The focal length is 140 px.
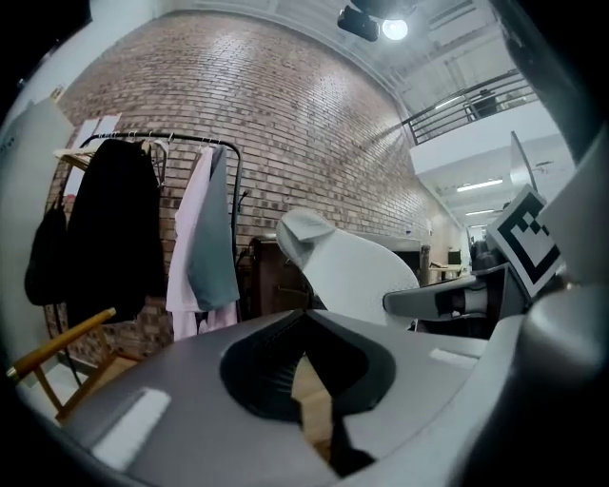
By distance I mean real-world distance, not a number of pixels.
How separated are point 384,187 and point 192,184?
1889 mm

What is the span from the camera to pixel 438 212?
310.1 centimetres

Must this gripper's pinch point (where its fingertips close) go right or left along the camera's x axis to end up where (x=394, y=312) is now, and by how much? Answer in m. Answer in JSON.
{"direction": "right", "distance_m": 0.100}

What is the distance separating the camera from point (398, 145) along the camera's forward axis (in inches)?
80.97

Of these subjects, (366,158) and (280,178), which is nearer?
(280,178)

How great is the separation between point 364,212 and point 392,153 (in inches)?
57.20

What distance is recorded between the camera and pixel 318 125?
1.139m

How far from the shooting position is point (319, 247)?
0.234 metres

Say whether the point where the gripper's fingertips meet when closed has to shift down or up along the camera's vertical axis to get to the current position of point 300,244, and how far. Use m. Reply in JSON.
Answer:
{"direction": "up", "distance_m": 0.048}

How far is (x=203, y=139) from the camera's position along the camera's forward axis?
0.511m

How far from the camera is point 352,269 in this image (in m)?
0.198

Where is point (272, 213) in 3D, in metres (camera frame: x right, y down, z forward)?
(-0.205, -0.180, 0.896)

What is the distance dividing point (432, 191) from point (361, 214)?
3235 millimetres

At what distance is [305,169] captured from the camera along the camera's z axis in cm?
103.6

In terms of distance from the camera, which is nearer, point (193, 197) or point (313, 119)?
point (193, 197)

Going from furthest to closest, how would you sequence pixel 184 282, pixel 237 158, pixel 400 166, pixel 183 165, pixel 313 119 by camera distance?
pixel 400 166, pixel 313 119, pixel 237 158, pixel 183 165, pixel 184 282

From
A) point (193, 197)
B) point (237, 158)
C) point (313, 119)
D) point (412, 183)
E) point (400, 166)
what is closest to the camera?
point (193, 197)

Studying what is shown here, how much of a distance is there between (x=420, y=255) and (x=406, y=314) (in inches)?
40.31

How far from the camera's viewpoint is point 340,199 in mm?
1186

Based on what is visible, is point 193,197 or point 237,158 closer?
point 193,197

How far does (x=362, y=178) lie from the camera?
137.3 cm

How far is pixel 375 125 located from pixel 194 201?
2576 millimetres

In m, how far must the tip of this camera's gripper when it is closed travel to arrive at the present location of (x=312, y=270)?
0.119

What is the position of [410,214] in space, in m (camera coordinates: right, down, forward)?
(1.670, -0.431, 1.958)

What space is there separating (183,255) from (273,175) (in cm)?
78.2

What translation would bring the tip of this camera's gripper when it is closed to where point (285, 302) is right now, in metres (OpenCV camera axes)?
(-0.071, 0.152, 0.347)

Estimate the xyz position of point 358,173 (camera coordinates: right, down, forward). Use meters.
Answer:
(0.548, -0.701, 1.347)
